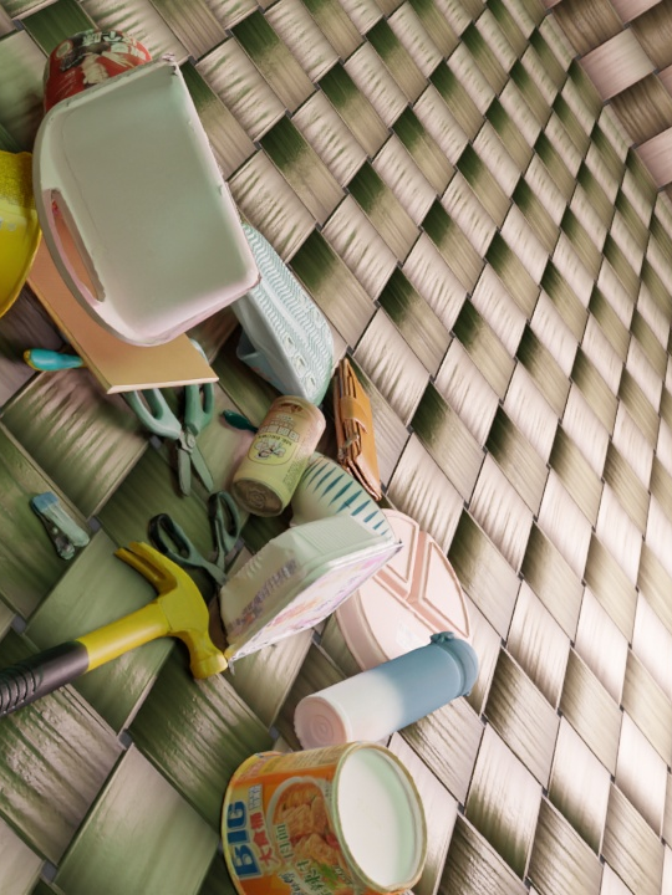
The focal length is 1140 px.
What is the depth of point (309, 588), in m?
0.990
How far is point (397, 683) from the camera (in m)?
1.052
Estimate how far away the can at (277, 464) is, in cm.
111.3
